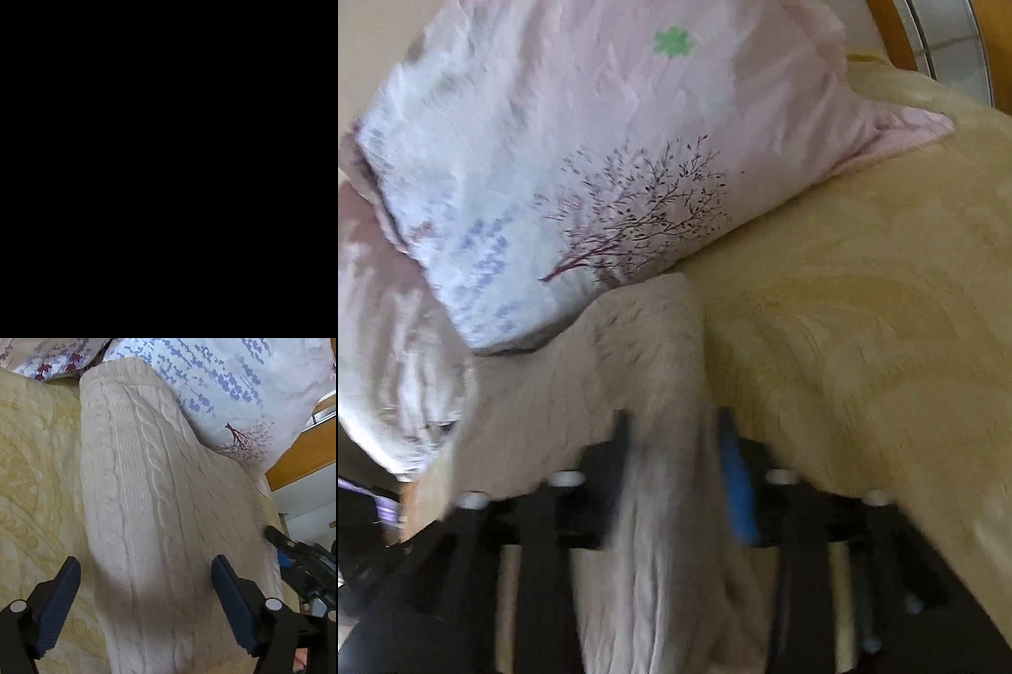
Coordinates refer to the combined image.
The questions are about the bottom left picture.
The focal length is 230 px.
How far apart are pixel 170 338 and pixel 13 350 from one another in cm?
13.4

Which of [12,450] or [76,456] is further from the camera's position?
[76,456]

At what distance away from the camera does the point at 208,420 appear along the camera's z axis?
0.246 m

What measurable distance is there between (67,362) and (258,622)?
0.218m

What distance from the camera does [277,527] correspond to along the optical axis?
1.748 feet

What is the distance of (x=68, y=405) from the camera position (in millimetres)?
166

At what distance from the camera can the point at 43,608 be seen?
0.069 m

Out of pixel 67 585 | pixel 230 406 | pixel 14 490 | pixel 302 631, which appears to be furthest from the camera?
pixel 230 406

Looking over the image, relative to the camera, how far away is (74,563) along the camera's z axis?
10.1cm

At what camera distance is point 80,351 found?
0.152m

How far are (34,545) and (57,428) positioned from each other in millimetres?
91

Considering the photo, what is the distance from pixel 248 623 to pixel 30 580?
0.110 m

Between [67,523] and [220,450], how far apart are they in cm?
24.0

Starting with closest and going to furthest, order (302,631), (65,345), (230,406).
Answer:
(302,631), (65,345), (230,406)

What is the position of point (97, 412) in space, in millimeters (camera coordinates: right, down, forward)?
(-47, -64, 142)

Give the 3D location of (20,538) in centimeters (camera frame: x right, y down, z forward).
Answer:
(-8.2, 1.9, 10.9)

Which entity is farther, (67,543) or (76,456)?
(76,456)

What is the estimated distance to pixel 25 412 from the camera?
0.131m

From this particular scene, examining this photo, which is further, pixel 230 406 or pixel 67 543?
pixel 230 406

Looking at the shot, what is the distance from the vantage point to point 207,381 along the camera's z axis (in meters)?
0.210

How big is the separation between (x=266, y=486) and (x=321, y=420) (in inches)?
50.65

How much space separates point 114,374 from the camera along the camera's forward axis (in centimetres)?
15.9

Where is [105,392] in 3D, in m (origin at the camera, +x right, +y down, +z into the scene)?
(-0.044, -0.083, 0.148)
